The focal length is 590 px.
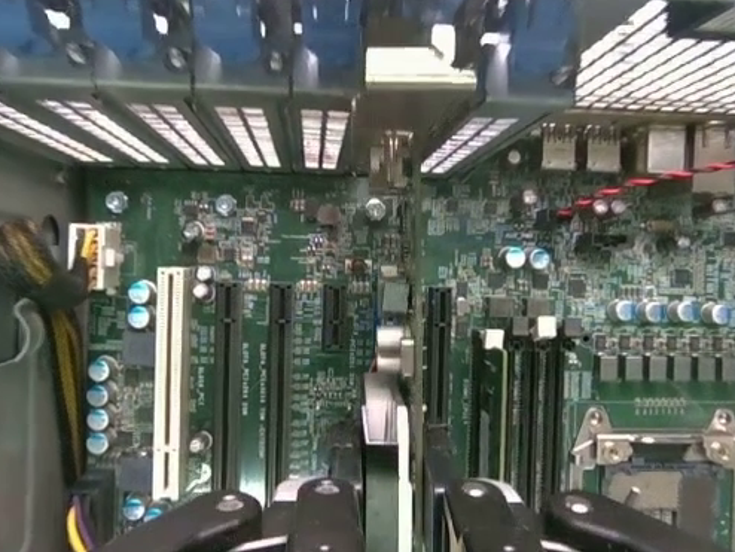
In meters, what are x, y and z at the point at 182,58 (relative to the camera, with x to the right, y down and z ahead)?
(-0.038, -0.045, 0.118)

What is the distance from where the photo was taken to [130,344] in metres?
0.220

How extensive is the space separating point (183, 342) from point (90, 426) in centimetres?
4.8

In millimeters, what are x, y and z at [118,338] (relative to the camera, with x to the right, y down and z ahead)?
(-96, 24, 224)

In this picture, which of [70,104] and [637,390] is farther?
[637,390]

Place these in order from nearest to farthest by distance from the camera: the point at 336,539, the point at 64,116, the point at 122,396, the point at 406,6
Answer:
the point at 336,539 → the point at 406,6 → the point at 64,116 → the point at 122,396

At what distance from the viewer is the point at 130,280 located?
8.82 inches

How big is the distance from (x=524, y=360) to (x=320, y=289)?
8.6 centimetres

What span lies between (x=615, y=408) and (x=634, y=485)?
32 mm

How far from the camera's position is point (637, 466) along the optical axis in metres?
0.242

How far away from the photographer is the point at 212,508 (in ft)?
0.321

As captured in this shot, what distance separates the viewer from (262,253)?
22.9 centimetres

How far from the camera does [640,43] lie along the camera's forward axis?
0.144m

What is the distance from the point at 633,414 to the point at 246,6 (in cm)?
21.8

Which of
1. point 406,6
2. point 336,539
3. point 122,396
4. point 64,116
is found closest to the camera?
point 336,539

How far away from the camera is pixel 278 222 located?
9.05 inches

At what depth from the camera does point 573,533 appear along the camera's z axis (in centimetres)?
9.7

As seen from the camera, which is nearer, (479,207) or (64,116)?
(64,116)

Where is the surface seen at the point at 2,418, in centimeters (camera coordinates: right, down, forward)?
(-11.3, 4.4, 17.8)

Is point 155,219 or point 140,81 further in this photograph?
point 155,219

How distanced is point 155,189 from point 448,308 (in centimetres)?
12.3

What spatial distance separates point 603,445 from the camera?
239 millimetres

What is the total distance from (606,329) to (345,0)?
18.5cm
